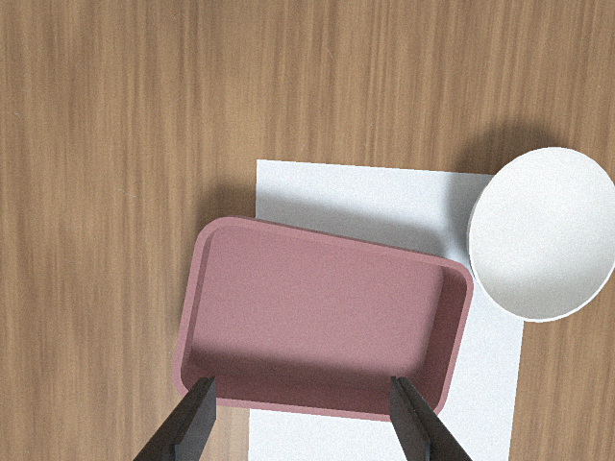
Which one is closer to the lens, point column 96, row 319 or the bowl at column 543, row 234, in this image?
It looks like point column 96, row 319 is nearer.
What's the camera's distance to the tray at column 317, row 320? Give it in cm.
It's about 31.6 cm away.
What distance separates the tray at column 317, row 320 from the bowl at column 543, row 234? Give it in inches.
It's about 10.9 in.
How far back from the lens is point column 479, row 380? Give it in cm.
Point column 479, row 380 sits about 35.6 cm away.
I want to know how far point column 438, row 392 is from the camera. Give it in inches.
Looks like 12.1 in.
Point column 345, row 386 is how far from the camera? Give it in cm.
32.8 cm from the camera.
